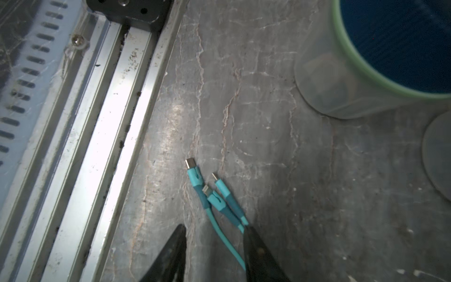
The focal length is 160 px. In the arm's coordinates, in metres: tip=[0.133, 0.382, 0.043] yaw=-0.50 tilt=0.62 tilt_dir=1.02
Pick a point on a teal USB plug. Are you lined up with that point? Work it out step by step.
Teal USB plug: pixel (215, 199)
Spot straight below the gripper: (216, 215)
Gap right in the image ≈ -0.001 m
Gap up in the image ≈ 0.013 m
Image right, in the arm's axes = (cos(yaw), sin(yaw)) = (cos(-0.50), sin(-0.50)) = (0.878, -0.479)
Image up, in the arm's axes = (-sin(yaw), cos(yaw)) = (0.479, 0.878)
Move = gap right × image right + gap up × image up = -0.001 × (0.878, -0.479) + 0.013 × (0.479, 0.878) = (0.005, 0.012) m
Goal = tip + move = (0.133, 0.382) + (0.005, 0.012) = (0.138, 0.394) m
Length of the move = √(0.005² + 0.012²) = 0.013 m
Lined up (within 0.02 m)? 0.013 < 0.02, so yes
